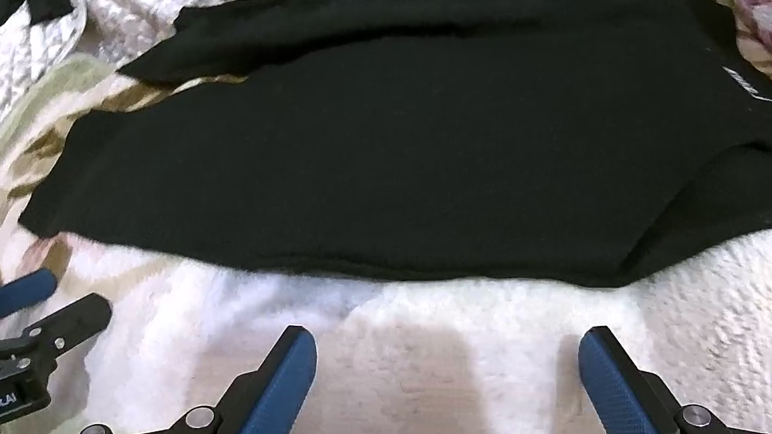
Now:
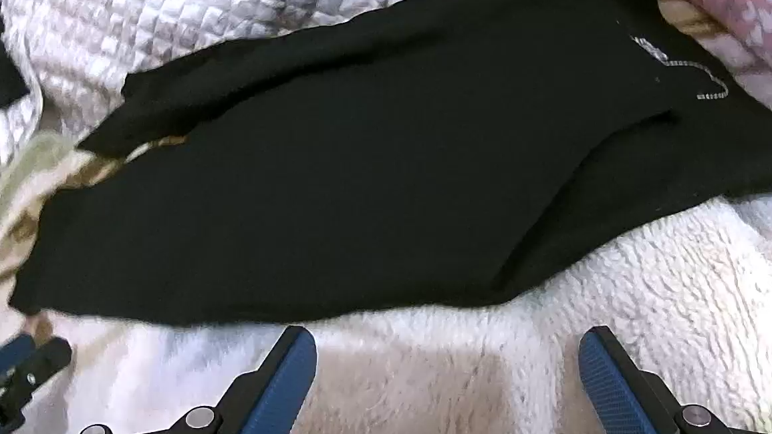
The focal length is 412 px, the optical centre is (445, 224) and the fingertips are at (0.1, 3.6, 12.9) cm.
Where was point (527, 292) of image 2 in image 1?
[638, 281]
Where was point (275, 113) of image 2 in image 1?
[360, 66]
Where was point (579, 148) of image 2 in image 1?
[696, 155]
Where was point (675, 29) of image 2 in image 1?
[752, 66]
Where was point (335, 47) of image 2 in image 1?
[423, 15]
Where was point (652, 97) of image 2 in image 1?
[749, 124]
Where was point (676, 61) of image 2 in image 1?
[763, 97]
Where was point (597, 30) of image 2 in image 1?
[693, 52]
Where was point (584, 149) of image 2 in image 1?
[701, 157]
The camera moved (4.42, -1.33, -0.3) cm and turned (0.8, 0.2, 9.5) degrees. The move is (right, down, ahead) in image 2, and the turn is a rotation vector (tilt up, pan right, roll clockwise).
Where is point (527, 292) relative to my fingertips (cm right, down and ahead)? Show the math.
Same point in image 1: (638, 281)
Lens distortion: too large to triangulate
Depth ≈ 13.9 cm
Right of the camera = (x - centre x) · depth / focal length = (527 - 445) · 13.9 / 412 = 2.8 cm
Down from the camera = (y - centre y) · depth / focal length = (292 - 224) · 13.9 / 412 = 2.3 cm
Offset = (right, down, depth) - fingertips = (2.8, 2.3, 13.9) - (0.1, 3.6, 12.9) = (2.7, -1.3, 1.0) cm
Between the fingers? maybe
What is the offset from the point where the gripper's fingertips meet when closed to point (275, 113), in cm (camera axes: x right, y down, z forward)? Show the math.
Same point in image 1: (360, 66)
Lens distortion: too large to triangulate
Depth ≈ 25.1 cm
Right of the camera ≈ -11.3 cm
Down from the camera ≈ -7.5 cm
Offset = (right, down, depth) - fingertips = (-11.3, -7.5, 25.1) - (0.1, 3.6, 12.9) = (-11.4, -11.1, 12.2) cm
Between the fingers? no
